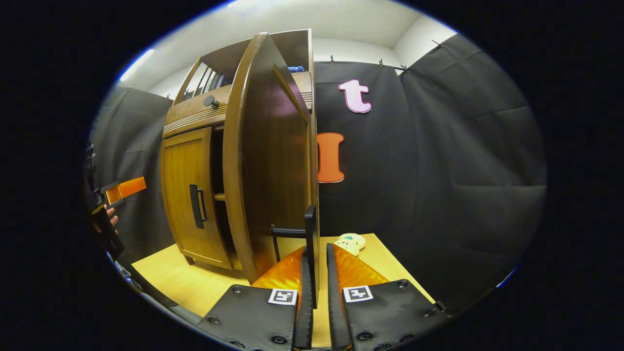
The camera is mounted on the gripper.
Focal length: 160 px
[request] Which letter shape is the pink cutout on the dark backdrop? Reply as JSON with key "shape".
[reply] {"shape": "t"}
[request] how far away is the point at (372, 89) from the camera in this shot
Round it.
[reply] Its depth is about 0.79 m.
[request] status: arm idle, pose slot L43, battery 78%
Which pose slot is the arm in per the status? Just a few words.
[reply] Pose slot L43
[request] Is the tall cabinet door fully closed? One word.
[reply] No
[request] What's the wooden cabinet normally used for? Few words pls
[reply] Storing household items
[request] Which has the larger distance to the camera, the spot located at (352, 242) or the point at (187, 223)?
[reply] the spot located at (352, 242)
